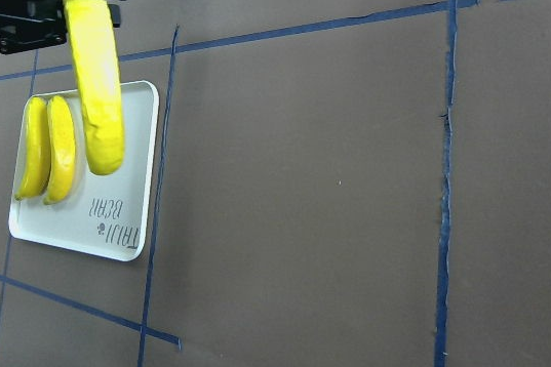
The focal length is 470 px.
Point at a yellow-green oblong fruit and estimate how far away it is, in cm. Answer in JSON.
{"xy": [37, 135], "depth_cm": 82.8}
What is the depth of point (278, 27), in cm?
59.5
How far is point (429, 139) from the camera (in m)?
0.463
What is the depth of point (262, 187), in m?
0.573
